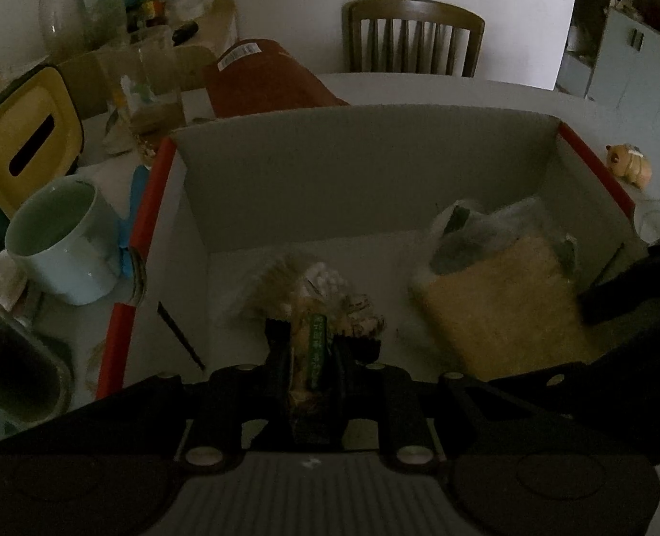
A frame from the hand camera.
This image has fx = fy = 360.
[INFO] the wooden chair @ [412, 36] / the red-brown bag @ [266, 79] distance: 903 mm.
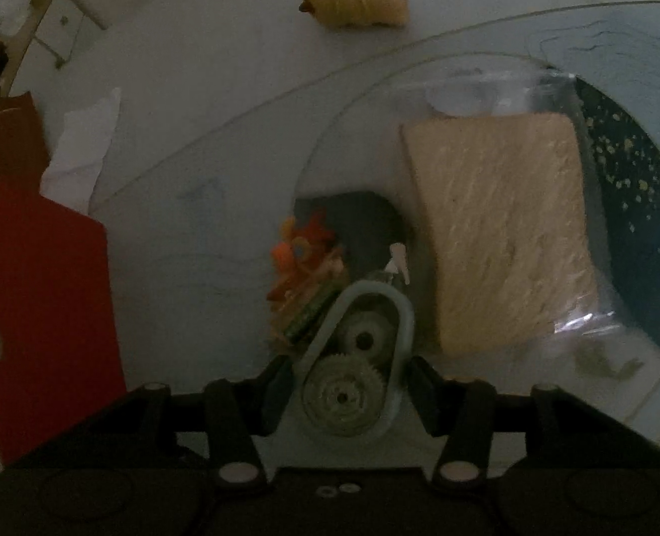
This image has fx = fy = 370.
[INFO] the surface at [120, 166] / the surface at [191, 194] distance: 90 mm.
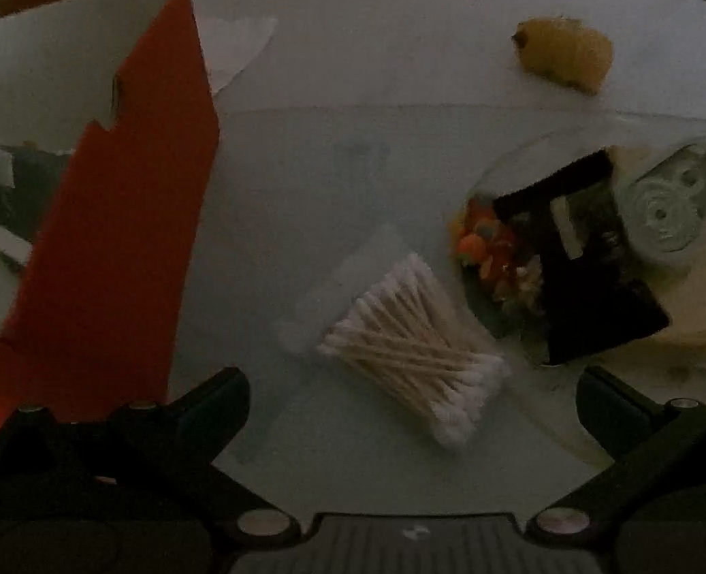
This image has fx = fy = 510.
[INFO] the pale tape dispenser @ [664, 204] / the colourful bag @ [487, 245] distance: 87 mm.
